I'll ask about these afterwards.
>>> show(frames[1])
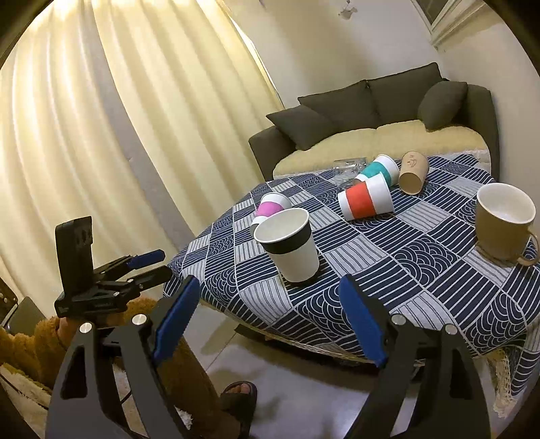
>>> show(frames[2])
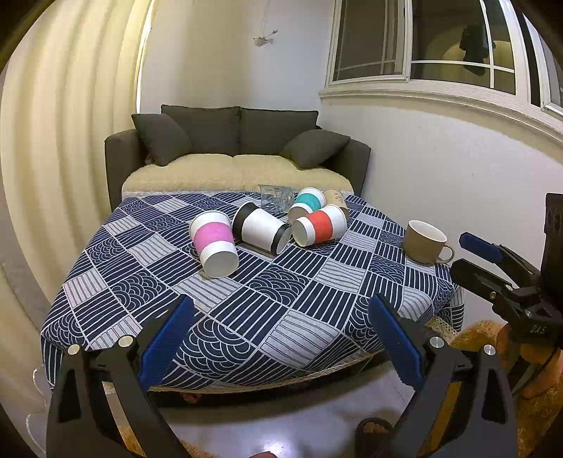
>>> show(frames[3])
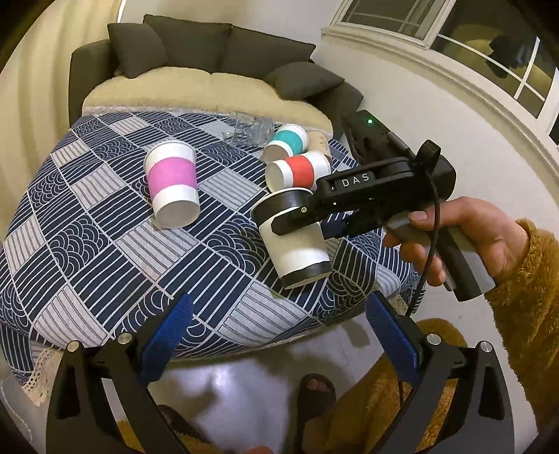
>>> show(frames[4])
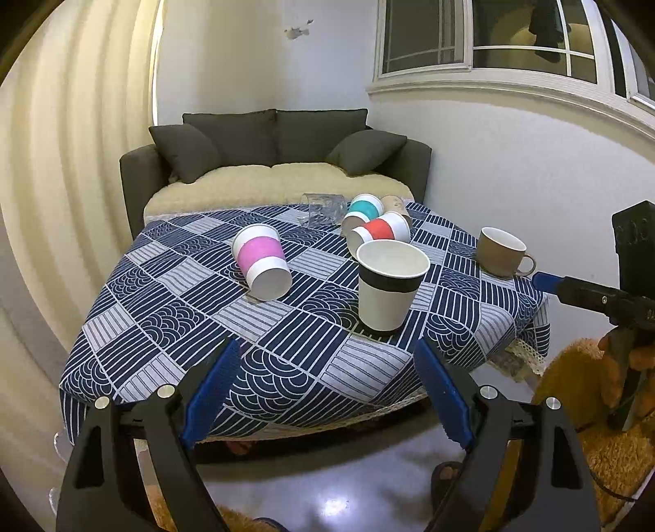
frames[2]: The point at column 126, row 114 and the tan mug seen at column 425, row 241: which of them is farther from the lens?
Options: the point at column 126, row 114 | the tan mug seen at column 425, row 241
the point at column 126, row 114
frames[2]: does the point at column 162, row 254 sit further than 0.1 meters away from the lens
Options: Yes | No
Yes
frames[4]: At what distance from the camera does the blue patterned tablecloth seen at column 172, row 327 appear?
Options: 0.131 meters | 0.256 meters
0.256 meters
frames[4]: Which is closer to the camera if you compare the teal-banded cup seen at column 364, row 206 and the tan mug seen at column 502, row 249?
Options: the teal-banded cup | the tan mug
the tan mug
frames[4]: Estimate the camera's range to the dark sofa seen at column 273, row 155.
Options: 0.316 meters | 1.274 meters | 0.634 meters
1.274 meters
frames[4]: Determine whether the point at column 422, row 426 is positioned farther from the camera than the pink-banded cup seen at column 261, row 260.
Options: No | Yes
Yes
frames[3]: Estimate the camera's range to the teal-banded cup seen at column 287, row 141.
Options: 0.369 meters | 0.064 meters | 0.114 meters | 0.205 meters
0.369 meters
